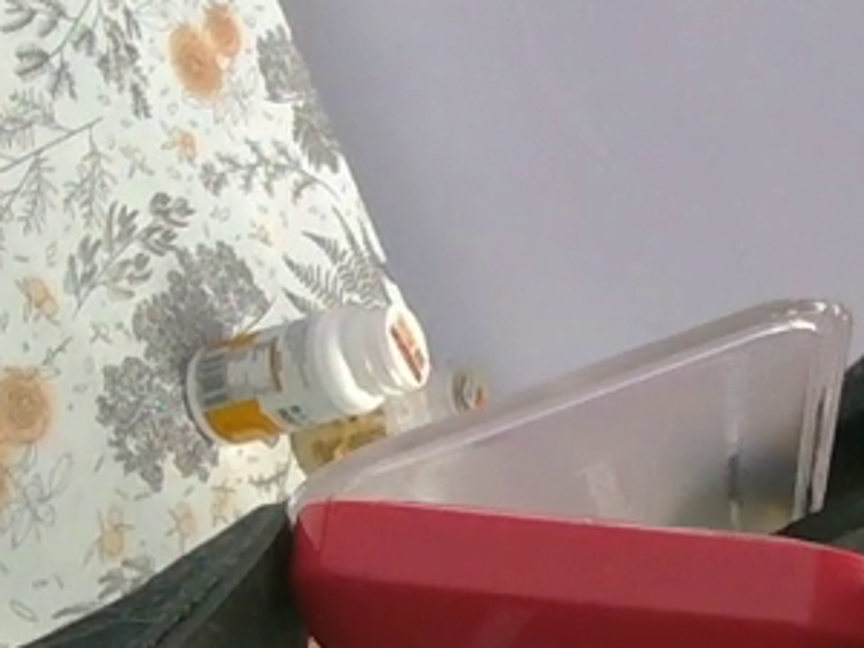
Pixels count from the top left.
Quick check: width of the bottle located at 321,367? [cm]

4.5 centimeters, roughly.

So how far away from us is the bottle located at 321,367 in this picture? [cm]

54.8 centimeters from the camera.

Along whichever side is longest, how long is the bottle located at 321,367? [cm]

That's around 11.4 centimeters.

